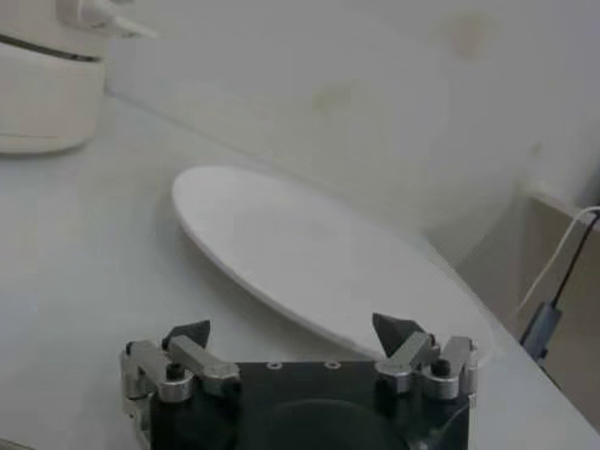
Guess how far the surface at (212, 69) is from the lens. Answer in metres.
About 0.649 m
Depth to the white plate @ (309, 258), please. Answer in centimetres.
About 39.0 cm
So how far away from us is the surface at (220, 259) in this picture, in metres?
About 0.249 m
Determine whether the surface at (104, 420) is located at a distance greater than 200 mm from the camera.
No
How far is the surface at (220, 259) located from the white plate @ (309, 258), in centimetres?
About 15.3 cm
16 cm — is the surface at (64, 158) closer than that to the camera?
No
